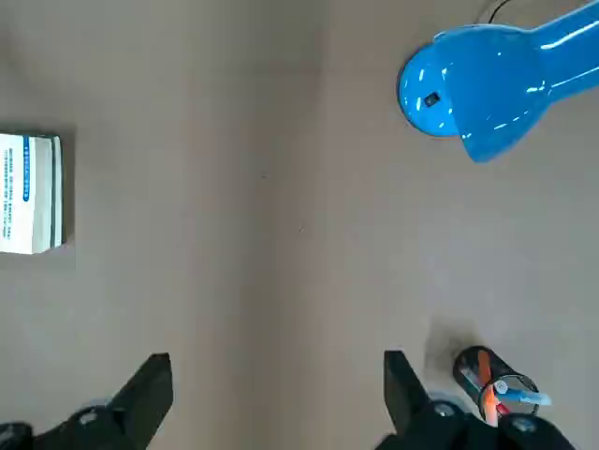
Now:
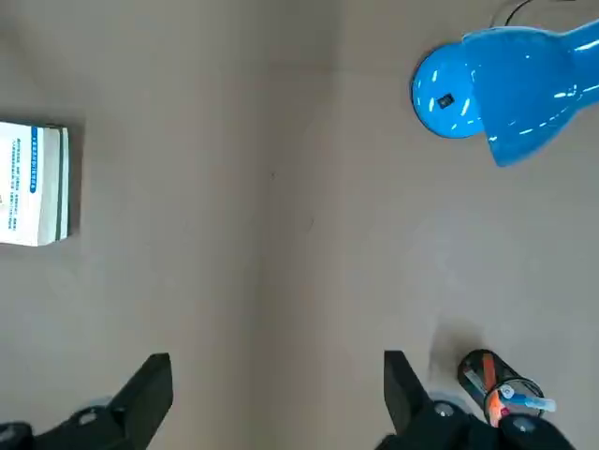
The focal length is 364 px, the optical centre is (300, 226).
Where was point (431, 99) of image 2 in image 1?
[418, 99]
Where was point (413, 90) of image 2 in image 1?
[399, 90]
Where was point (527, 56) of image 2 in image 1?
[499, 53]
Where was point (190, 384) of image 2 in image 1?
[187, 388]
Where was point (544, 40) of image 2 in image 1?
[513, 37]
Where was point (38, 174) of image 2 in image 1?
[31, 183]
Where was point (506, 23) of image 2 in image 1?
[489, 21]
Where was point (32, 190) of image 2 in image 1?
[25, 199]
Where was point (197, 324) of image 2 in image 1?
[192, 328]
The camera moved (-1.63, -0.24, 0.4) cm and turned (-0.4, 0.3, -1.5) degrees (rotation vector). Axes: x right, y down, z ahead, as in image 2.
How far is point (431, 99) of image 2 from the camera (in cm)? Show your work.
In image 1: (418, 99)
Lens distortion: small
With the camera's turn undone = (418, 99) rotated by (0.4, -0.3, 1.5) degrees = (419, 99)
Disparity in x = 419 - 431 = -12 px
Pixels from centre = 419 - 300 = 119 px
Depth = (focal length * move right - pixels from centre * move ahead) / disparity = (364 * (-1.63) - 119 * 0.4) / (-12) = (-593.32 - 47.6) / (-12) = -640.92 / (-12) = 53.4 cm
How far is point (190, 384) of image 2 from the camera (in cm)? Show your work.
In image 1: (187, 388)
Lens distortion: small
With the camera's turn undone = (187, 388) rotated by (0.4, -0.3, 1.5) degrees = (181, 382)
Disparity in x = 181 - 190 = -9 px, too small to triangulate
Depth by eye ~ 60.3 cm
